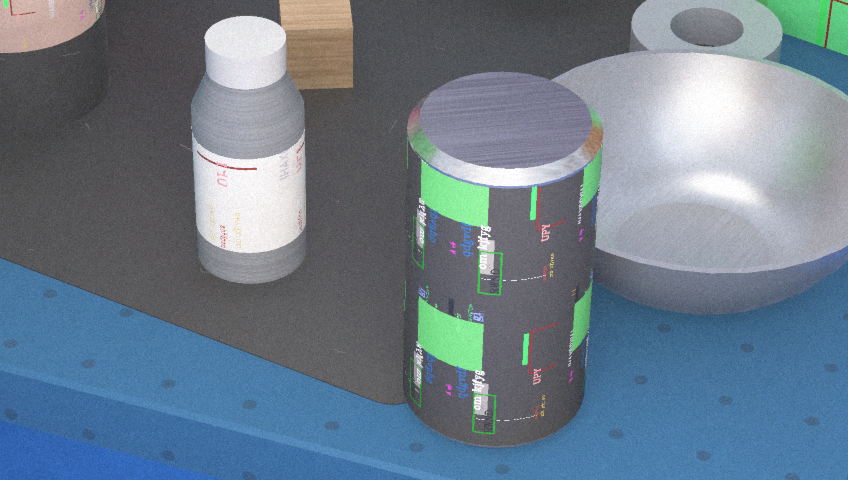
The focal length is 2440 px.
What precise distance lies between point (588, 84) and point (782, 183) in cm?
8.7

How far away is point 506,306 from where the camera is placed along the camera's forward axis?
0.82 metres

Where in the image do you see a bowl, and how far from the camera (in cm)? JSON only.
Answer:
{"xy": [715, 178], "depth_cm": 98.9}

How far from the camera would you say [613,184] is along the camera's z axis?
98.3 cm

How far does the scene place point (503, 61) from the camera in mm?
1071

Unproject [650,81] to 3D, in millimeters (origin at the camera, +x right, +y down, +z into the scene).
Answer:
(92, -64, 991)

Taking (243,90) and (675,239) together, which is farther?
(675,239)

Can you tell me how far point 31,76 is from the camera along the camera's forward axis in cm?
100.5

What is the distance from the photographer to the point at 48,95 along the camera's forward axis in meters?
1.01

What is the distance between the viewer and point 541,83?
836 millimetres

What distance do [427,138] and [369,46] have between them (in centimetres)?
27.7

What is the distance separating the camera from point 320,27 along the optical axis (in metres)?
1.03

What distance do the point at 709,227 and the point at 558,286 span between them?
0.522 ft

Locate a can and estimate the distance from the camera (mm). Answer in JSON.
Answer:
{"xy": [499, 257], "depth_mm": 812}

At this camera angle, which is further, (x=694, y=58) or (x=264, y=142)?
(x=694, y=58)

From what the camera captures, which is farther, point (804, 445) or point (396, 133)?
point (396, 133)

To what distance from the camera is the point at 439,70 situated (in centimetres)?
106.5

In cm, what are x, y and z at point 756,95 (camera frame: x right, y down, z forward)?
(13.5, -5.8, 98.7)

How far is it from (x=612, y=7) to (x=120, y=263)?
28.2cm
